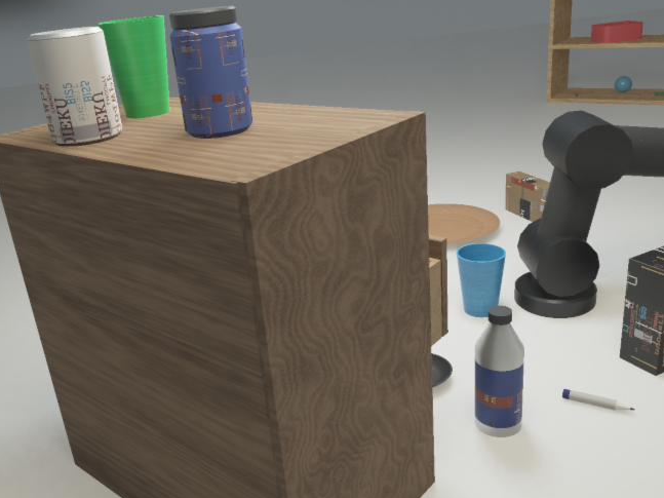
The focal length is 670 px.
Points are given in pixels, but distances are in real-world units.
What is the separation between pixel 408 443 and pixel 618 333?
1.774ft

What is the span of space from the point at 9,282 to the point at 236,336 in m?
1.19

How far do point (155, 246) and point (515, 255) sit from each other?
3.378 ft

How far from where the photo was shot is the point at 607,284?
131.0cm

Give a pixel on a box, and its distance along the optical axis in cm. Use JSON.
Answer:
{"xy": [525, 195], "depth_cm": 163.7}

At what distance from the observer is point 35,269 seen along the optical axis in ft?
2.57

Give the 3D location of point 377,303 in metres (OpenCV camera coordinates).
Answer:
(0.044, 0.054, 0.670)

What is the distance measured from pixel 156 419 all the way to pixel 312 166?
34.6cm

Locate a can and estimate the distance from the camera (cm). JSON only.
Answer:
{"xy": [75, 85], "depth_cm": 64.8}

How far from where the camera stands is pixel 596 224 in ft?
5.23

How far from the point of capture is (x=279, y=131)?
0.65 metres

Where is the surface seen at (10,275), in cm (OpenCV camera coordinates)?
(-77.5, 6.4, 158.3)

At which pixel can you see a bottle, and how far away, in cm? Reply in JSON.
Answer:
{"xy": [499, 376], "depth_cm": 88.6}

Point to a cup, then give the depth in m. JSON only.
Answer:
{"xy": [139, 64], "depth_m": 0.759}

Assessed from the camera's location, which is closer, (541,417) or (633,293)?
(541,417)

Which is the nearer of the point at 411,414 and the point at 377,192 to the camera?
the point at 377,192

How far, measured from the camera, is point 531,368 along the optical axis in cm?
107.0

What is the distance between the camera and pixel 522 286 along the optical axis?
125.1 centimetres

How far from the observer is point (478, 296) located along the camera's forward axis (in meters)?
1.21

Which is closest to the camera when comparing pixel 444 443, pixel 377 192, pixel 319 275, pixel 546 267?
pixel 319 275

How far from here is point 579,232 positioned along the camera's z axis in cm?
117.3
